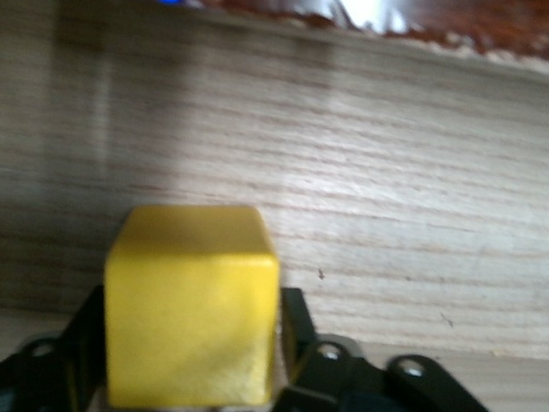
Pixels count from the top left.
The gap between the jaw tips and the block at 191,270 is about 5.1cm.
